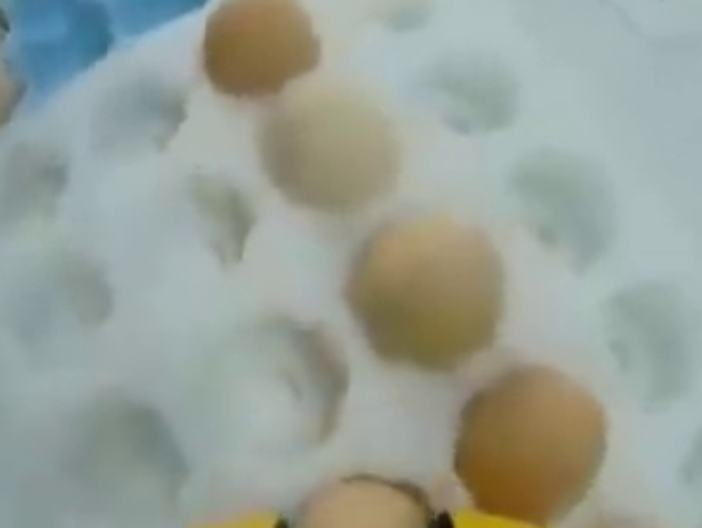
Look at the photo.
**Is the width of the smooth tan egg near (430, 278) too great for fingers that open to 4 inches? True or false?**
false

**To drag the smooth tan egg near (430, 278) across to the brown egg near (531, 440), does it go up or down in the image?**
down

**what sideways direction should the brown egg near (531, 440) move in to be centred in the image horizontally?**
left

